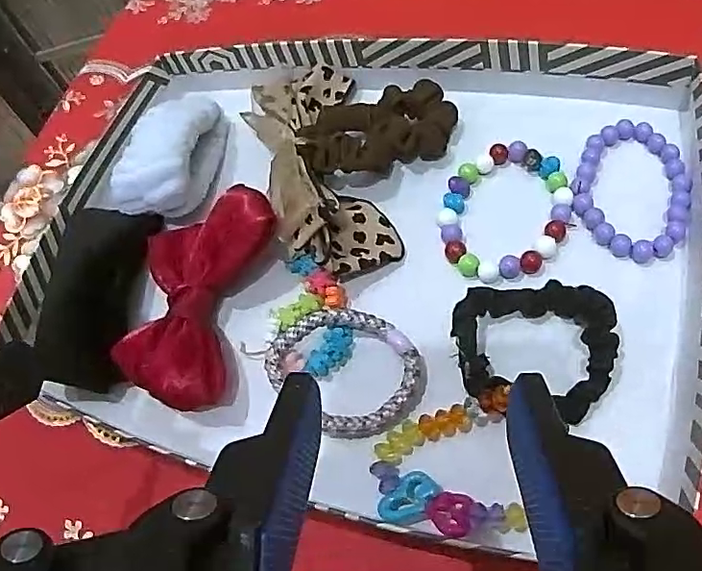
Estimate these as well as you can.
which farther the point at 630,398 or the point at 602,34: the point at 602,34
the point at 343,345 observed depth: 0.25 meters
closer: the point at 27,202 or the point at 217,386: the point at 217,386
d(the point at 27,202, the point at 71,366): 0.18 meters
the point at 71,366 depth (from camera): 0.26 meters
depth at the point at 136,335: 0.26 meters
